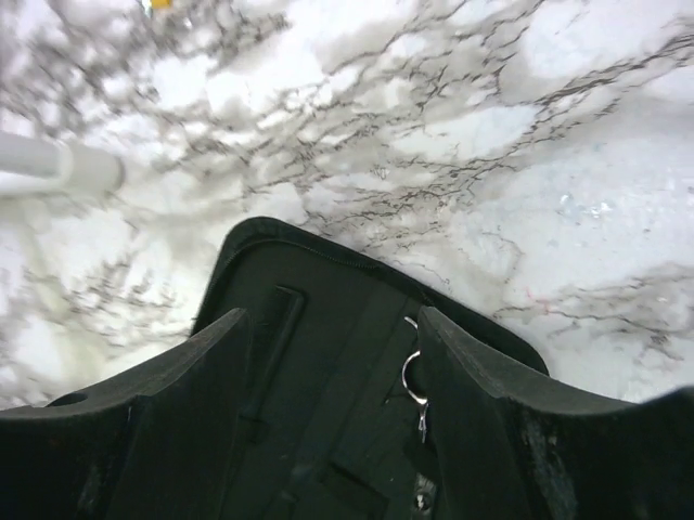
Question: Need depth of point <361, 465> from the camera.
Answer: 0.247 meters, roughly.

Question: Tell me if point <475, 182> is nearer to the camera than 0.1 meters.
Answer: no

